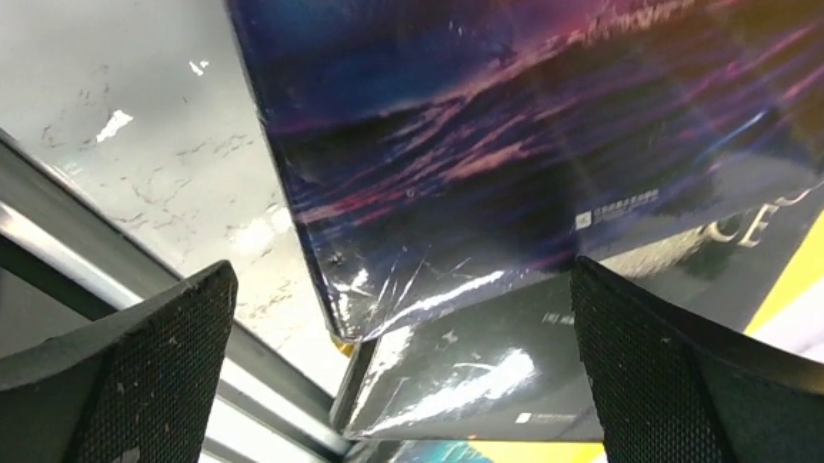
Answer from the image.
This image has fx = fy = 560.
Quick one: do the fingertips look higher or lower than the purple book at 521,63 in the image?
lower
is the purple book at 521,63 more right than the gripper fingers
yes
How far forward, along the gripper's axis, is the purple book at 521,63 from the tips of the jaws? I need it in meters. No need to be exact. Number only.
0.02
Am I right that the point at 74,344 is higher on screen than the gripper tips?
no
